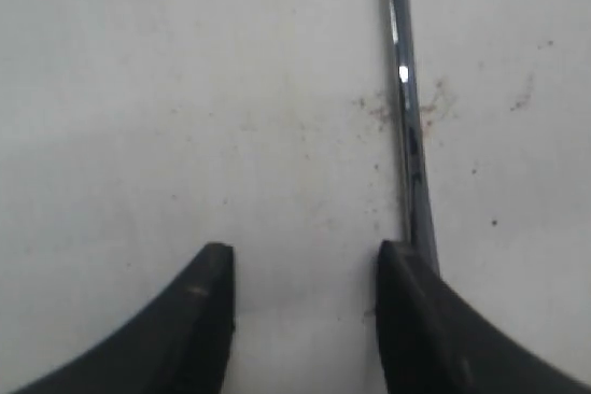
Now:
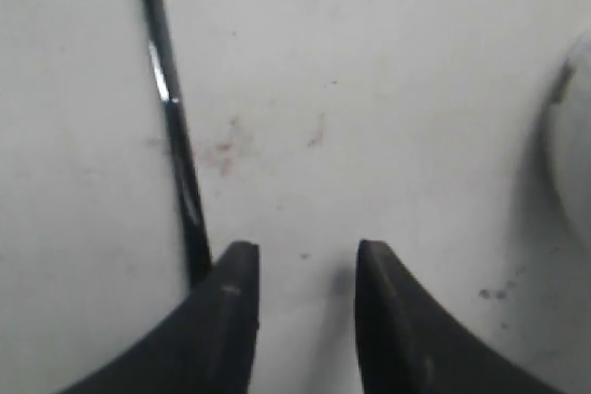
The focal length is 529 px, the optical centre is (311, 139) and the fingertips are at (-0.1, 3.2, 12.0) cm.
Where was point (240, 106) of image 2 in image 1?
[448, 67]
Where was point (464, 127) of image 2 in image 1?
out of view
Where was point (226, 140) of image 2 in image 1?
[430, 102]
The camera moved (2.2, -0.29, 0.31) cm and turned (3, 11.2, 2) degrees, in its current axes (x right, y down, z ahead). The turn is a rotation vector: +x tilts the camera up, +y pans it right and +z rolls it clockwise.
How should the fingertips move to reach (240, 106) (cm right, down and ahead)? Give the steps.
Match in image 1: (448, 67)
Lens distortion: small
Corrected for the turn = (448, 67) rotated by (-3, -11.2, -2) degrees = (339, 94)
Shift in x = 339 - 240 = 99 px
Pixels from centre = 339 - 311 = 28 px
Depth = (focal length * move right - pixels from centre * move ahead) / shift = (529 * 2.2 - 28 * 0.31) / 99 = (1163.8 - 8.68) / 99 = 1155.12 / 99 = 11.7 cm
Right of the camera = (x - centre x) * depth / focal length = (240 - 311) * 11.7 / 529 = -1.6 cm
Down from the camera = (y - centre y) * depth / focal length = (106 - 139) * 11.7 / 529 = -0.7 cm
From the fingertips = (right, down, depth) - fingertips = (-1.6, -0.7, 11.7) - (-0.1, 3.2, 12.0) = (-1.5, -3.9, -0.3) cm
If I closed now, would that point be between the fingertips? no
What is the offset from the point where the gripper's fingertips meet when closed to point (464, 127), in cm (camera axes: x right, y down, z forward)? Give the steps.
Match in image 1: out of view, so can't triangulate
Depth by eye ~ 13.8 cm
Right of the camera = (x - centre x) * depth / focal length = (464 - 311) * 13.8 / 529 = 4.0 cm
Down from the camera = (y - centre y) * depth / focal length = (127 - 139) * 13.8 / 529 = -0.3 cm
From the fingertips = (right, down, depth) - fingertips = (4.0, -0.3, 13.8) - (-0.1, 3.2, 12.0) = (4.1, -3.5, 1.8) cm
If I closed now, would that point be between the fingertips? no
